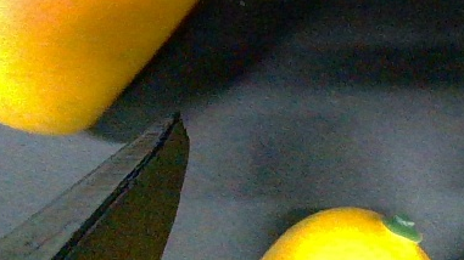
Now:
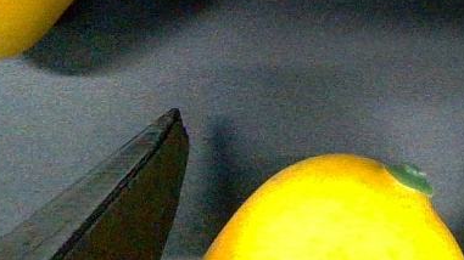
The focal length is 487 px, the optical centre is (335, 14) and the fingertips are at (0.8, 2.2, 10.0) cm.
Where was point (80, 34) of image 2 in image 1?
[132, 111]
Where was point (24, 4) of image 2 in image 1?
[94, 92]
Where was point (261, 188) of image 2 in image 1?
[280, 240]
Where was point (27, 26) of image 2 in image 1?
[96, 108]
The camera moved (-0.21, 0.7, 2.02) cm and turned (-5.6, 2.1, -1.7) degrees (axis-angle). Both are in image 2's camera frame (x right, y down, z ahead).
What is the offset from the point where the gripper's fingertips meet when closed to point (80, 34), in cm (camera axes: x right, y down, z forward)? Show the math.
In image 1: (132, 111)
Lens distortion: small
Corrected for the turn = (132, 111) rotated by (5.6, -2.1, 1.7) degrees = (112, 57)
Shift in x = 112 - 80 = 32 px
Pixels from centre = 112 - 335 = -223 px
Depth = (focal length * move right - pixels from centre * move ahead) / shift = (487 * (-0.21) - (-223) * 2.02) / 32 = (-102.27 - (-450.46)) / 32 = 348.19 / 32 = 10.9 cm
Right of the camera = (x - centre x) * depth / focal length = (80 - 335) * 10.9 / 487 = -5.7 cm
Down from the camera = (y - centre y) * depth / focal length = (34 - 14) * 10.9 / 487 = 0.4 cm
From the fingertips = (right, down, depth) - fingertips = (-5.7, 0.4, 10.9) - (0.8, 2.2, 10.0) = (-6.5, -1.8, 0.9) cm
Between the fingers? no
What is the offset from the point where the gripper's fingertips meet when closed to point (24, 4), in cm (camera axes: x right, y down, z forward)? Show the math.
In image 1: (94, 92)
Lens distortion: small
Corrected for the turn = (94, 92) rotated by (5.6, -2.1, 1.7) degrees = (72, 37)
Shift in x = 72 - 24 = 48 px
Pixels from centre = 72 - 335 = -263 px
Depth = (focal length * move right - pixels from centre * move ahead) / shift = (487 * (-0.21) - (-263) * 2.02) / 48 = (-102.27 - (-531.26)) / 48 = 428.99 / 48 = 8.9 cm
Right of the camera = (x - centre x) * depth / focal length = (24 - 335) * 8.9 / 487 = -5.7 cm
Down from the camera = (y - centre y) * depth / focal length = (4 - 14) * 8.9 / 487 = -0.2 cm
From the fingertips = (right, down, depth) - fingertips = (-5.7, -0.2, 8.9) - (0.8, 2.2, 10.0) = (-6.5, -2.4, -1.1) cm
Between the fingers? no
